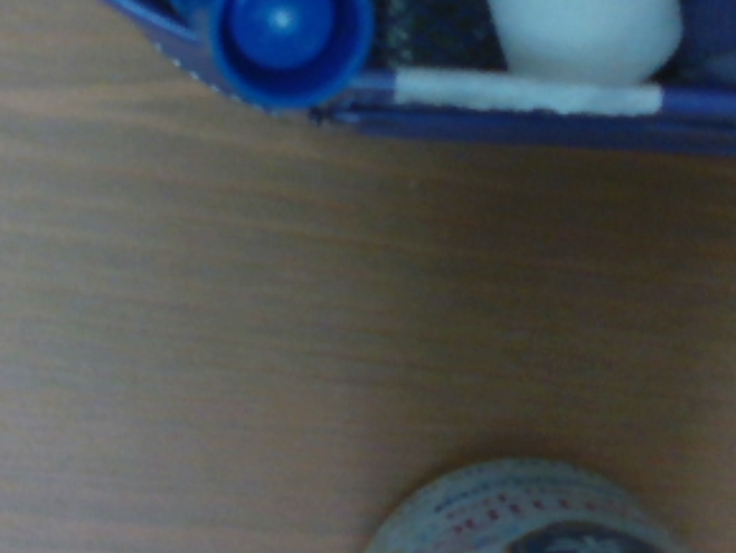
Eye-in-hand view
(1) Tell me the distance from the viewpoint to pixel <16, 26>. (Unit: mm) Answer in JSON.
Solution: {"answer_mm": 250}
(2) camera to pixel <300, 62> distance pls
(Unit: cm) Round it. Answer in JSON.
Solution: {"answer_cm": 15}
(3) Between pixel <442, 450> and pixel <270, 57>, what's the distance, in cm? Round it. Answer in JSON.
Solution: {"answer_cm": 13}
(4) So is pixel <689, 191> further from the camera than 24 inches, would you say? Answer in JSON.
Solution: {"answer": false}
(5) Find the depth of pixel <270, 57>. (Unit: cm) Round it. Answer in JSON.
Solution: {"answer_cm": 15}
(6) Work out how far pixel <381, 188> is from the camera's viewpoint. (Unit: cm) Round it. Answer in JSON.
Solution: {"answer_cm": 26}
